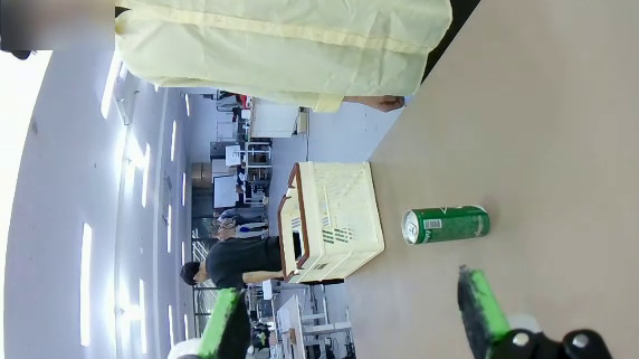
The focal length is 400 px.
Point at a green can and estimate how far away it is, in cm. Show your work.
Pixel: (442, 224)
Edge pixels: (444, 207), (447, 240)
Span in the image = √((447 - 444)² + (240 - 207)²) = 33 px
Real span ≈ 5.0 cm
Depth = focal length × real span / span in the image = 400 × 5.0 / 33 = 60.6 cm
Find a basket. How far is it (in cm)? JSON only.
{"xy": [328, 217], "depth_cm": 98.3}
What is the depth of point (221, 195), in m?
5.15
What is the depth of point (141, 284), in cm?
415.1
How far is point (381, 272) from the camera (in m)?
1.02
